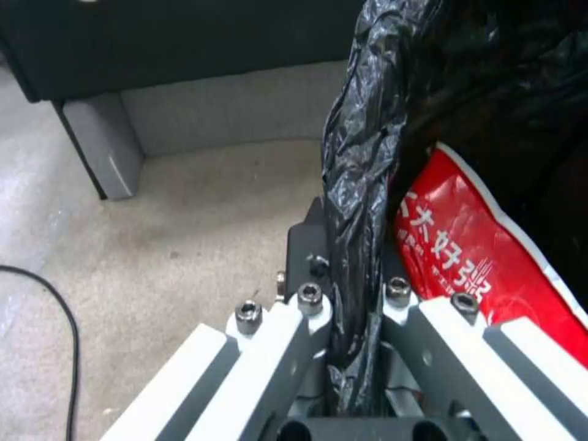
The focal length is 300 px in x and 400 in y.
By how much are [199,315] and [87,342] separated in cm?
17.2

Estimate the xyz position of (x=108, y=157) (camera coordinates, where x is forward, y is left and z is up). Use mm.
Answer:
(574, 357, 95)

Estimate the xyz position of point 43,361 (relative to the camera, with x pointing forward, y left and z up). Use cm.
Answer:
(44.0, 37.3, -15.6)

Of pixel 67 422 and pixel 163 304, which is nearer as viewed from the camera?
pixel 67 422

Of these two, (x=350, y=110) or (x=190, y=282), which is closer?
(x=350, y=110)

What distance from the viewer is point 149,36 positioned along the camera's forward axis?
1.491ft

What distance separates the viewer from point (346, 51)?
0.51 meters

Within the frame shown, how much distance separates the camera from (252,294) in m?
0.48

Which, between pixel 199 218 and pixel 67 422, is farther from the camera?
pixel 199 218

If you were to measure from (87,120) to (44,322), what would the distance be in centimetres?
26.6

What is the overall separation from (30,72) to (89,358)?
0.35 m

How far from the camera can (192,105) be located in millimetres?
669

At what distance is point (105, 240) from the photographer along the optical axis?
0.58 m

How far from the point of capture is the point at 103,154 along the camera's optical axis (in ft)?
1.85

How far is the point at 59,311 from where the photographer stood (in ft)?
1.61

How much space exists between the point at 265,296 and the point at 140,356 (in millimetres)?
195

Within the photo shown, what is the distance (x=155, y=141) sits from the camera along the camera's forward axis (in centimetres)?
70.6
